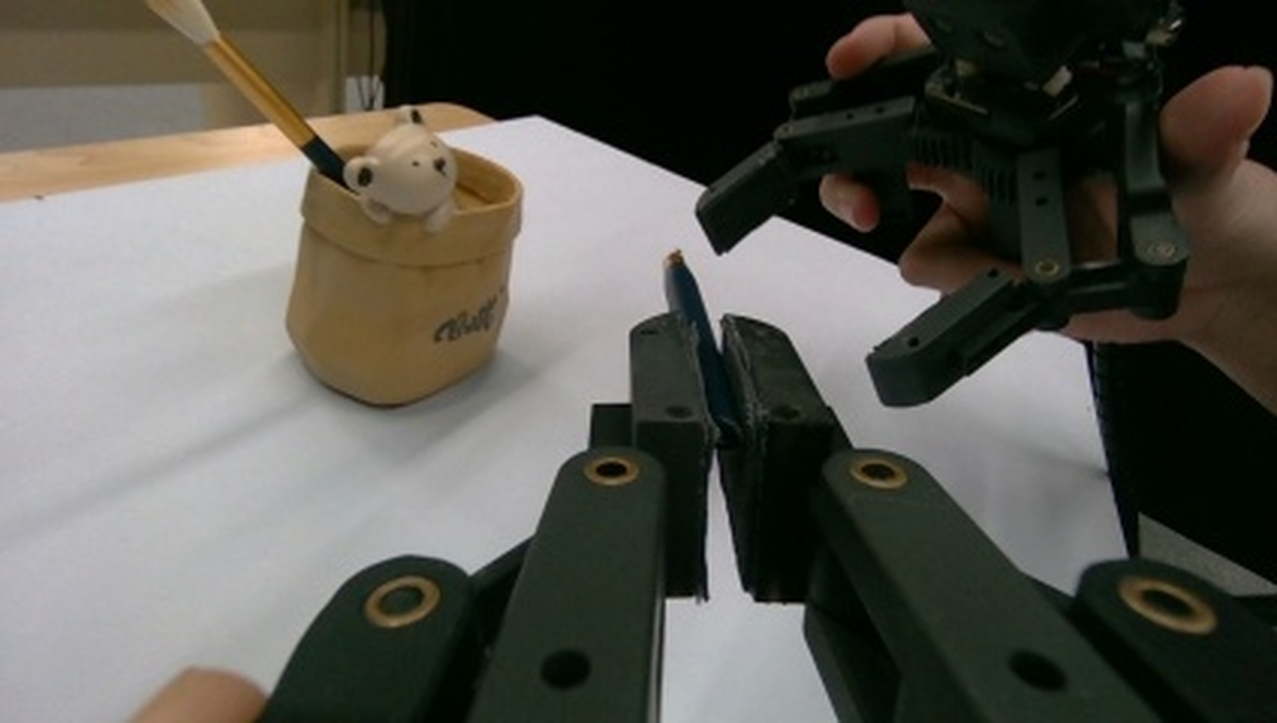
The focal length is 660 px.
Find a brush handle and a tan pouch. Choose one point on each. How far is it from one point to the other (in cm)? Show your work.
Brush handle: at (233, 64), depth: about 18.3 cm
Tan pouch: at (402, 290), depth: about 22.0 cm
Difference across the image: about 7.0 cm
Depth difference = 22.0 - 18.3 = 3.7 cm
Distance = sqrt(difference across the image^2 + depth difference^2) = sqrt(7.0^2 + 3.7^2) = 7.9 cm
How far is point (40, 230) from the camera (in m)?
0.280
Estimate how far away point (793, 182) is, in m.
0.239
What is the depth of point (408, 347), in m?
0.230
